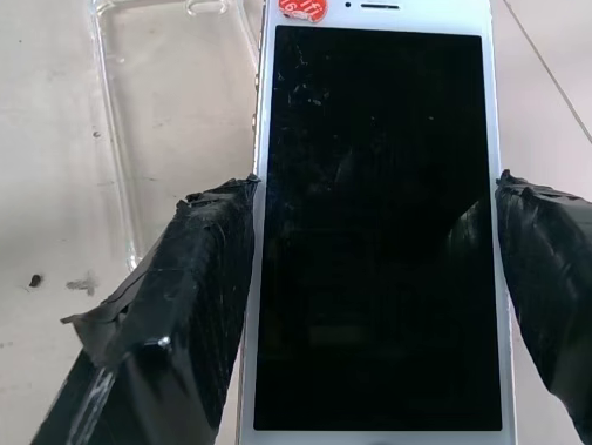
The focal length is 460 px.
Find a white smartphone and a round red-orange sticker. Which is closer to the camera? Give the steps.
White smartphone: pixel (376, 342), depth ≈ 9.1 cm
Round red-orange sticker: pixel (301, 1), depth ≈ 11.8 cm
Compare the depths: 9.1 < 11.8
Answer: white smartphone
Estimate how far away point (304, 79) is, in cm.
11.2
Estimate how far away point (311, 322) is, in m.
0.092
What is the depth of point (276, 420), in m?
0.087
